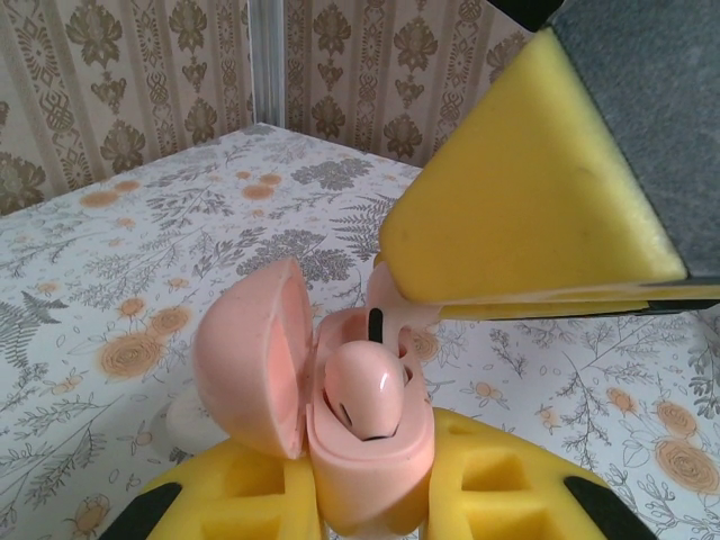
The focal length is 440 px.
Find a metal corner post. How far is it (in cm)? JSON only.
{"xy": [266, 62], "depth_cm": 74.0}
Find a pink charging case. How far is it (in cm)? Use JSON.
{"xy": [372, 478], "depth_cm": 6.2}
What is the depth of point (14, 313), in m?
0.352
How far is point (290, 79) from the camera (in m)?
0.761
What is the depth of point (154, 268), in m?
0.414
